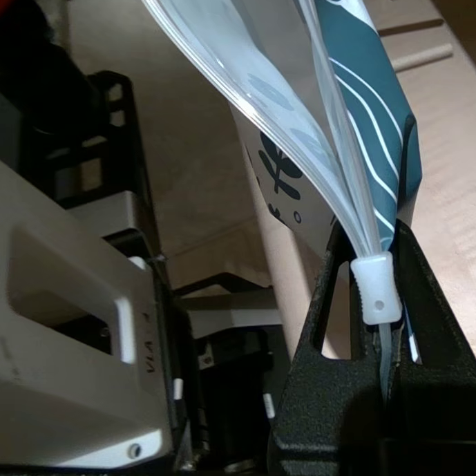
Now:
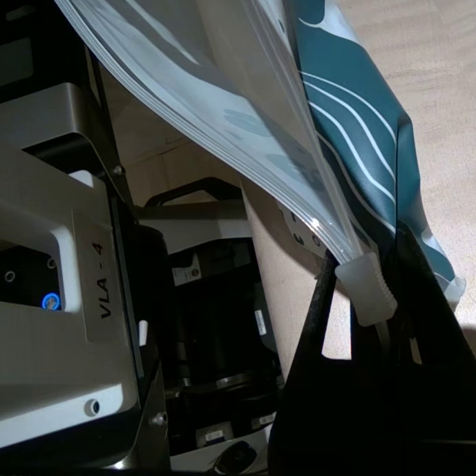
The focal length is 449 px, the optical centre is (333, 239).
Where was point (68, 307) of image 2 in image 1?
[124, 359]
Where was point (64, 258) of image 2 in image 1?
[123, 321]
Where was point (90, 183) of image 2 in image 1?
[141, 266]
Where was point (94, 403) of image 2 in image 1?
[136, 447]
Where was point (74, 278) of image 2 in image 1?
[130, 337]
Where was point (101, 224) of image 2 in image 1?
[148, 298]
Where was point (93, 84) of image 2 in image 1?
[144, 192]
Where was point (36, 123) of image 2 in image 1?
[101, 221]
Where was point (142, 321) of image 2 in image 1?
[177, 379]
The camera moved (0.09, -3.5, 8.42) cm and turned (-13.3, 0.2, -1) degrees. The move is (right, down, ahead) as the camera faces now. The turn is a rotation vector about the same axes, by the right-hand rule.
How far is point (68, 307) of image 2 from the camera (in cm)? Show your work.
Match in image 1: (124, 359)
Lens distortion: small
Without the rotation = (124, 359) rotated by (13.3, -0.2, 1) degrees = (128, 249)
Parallax in x = 128 − 68 = 60 px
Pixels from centre = 128 − 333 = -205 px
Depth = (focal length × move right − pixels from centre × move ahead) / parallax = (449 × 0.09 − (-205) × 8.42) / 60 = (40.41 − (-1726.1)) / 60 = 1766.51 / 60 = 29.4 cm
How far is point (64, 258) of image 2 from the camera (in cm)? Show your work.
Match in image 1: (123, 321)
Lens distortion: small
Without the rotation = (123, 321) rotated by (13.3, -0.2, 1) degrees = (124, 212)
Parallax in x = 124 − 64 = 60 px
Pixels from centre = 124 − 333 = -209 px
Depth = (focal length × move right − pixels from centre × move ahead) / parallax = (449 × 0.09 − (-209) × 8.42) / 60 = (40.41 − (-1759.78)) / 60 = 1800.19 / 60 = 30.0 cm
